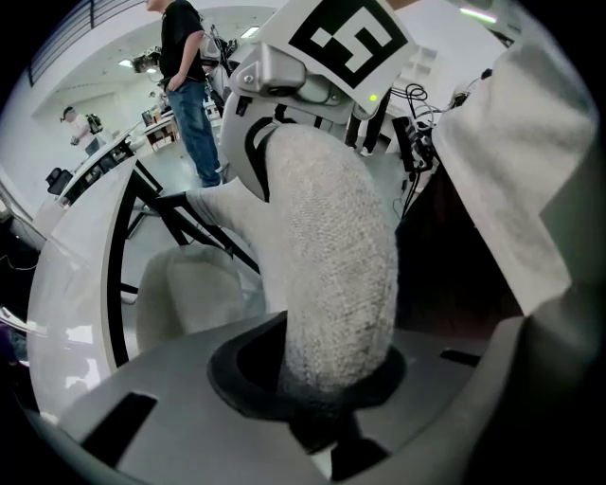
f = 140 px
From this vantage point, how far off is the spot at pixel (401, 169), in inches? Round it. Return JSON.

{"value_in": 72}

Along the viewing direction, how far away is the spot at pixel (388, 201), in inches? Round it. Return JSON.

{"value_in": 54}

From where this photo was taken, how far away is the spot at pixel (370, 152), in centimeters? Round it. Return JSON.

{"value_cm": 169}

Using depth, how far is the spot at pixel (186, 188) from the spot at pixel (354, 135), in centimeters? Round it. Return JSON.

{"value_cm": 208}

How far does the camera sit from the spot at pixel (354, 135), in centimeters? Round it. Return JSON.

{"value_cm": 148}

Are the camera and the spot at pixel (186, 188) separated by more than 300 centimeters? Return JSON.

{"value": false}

